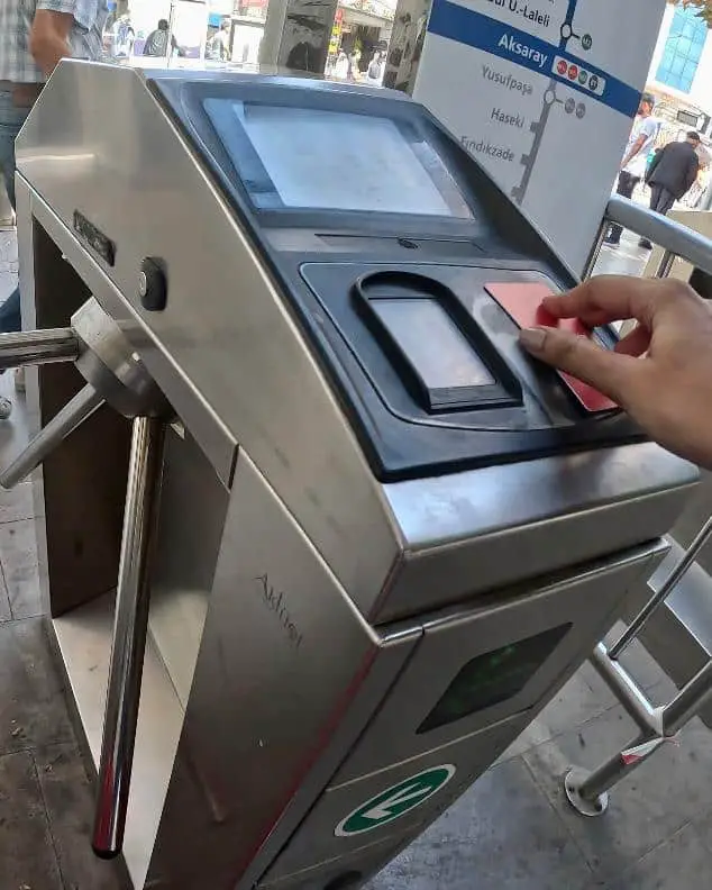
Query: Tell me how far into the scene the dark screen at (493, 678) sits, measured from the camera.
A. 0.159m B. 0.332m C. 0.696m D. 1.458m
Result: C
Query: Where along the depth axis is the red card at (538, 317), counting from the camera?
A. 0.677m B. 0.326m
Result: A
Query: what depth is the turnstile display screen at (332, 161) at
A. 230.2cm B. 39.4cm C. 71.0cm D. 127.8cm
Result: C
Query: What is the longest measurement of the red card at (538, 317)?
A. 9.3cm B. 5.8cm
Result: A
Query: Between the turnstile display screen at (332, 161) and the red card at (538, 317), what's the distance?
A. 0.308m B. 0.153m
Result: B
